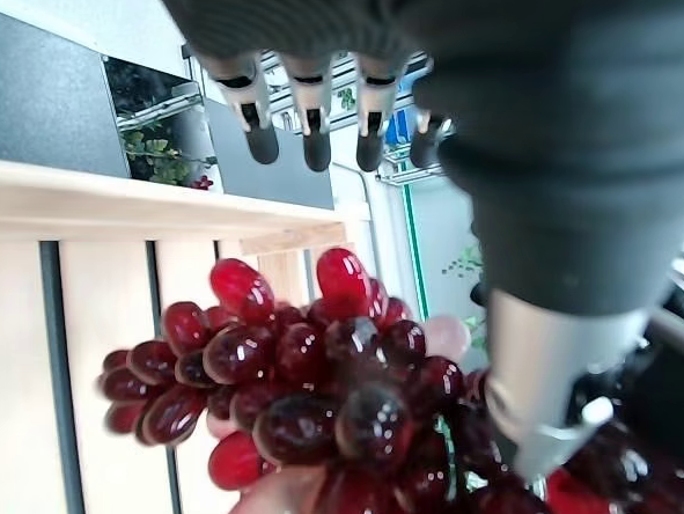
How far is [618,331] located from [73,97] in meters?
0.389

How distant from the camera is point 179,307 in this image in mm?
158

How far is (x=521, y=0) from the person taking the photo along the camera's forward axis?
0.149 feet

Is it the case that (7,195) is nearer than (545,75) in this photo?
No

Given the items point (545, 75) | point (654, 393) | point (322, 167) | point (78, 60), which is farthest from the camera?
point (78, 60)

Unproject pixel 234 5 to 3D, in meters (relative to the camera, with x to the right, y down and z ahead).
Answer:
(-0.020, -0.048, 0.072)

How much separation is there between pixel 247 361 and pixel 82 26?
1.089 meters

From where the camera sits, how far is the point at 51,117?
0.291m

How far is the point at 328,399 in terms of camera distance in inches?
4.84

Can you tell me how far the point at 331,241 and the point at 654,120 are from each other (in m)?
0.329

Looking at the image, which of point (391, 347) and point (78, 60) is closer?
point (391, 347)

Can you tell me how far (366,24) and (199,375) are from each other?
0.132 m

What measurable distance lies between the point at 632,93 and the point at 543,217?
1.9 cm

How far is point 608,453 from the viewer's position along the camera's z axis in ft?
0.366

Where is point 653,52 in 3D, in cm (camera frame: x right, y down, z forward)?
(3.7, -2.5, 4.3)

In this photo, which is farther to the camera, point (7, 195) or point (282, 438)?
point (7, 195)

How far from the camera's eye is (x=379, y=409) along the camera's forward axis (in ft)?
0.367

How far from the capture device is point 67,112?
11.90 inches

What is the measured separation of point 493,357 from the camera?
0.081 meters

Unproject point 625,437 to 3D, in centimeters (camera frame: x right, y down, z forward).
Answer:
(9.1, 5.8, 11.1)

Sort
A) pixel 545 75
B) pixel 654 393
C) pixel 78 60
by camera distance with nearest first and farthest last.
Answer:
1. pixel 545 75
2. pixel 654 393
3. pixel 78 60

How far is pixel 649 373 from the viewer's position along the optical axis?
110mm

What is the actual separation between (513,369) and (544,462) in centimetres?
3.3
